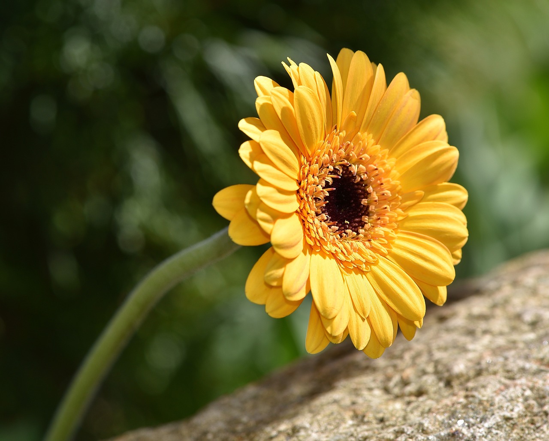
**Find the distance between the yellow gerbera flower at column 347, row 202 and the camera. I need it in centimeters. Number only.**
25.6

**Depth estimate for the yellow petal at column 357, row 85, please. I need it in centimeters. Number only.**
24.3

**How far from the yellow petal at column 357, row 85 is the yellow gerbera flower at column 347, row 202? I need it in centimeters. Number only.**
3.6

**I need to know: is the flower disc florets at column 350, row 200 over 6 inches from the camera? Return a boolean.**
true

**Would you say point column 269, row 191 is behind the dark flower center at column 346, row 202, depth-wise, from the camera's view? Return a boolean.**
false

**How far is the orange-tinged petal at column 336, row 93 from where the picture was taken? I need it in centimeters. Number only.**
23.9

